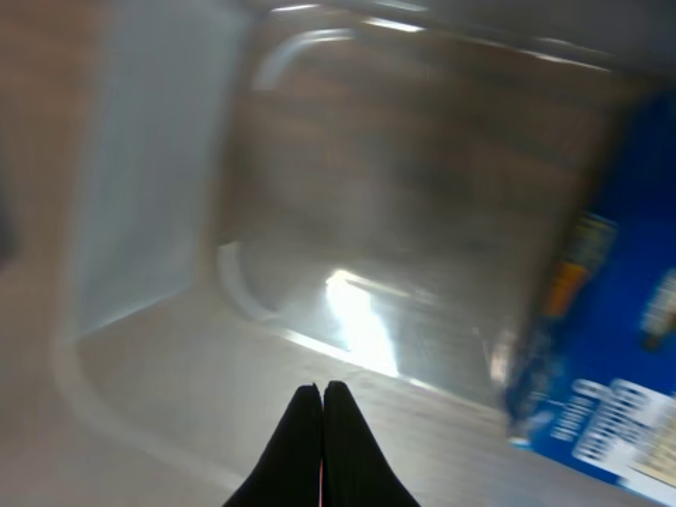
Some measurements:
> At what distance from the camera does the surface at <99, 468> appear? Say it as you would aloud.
eight inches
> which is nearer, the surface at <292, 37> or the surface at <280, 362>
the surface at <292, 37>
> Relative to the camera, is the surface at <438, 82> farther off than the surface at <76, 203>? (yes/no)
no
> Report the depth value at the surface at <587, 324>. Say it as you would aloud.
five inches
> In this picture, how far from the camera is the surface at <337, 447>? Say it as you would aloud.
three inches
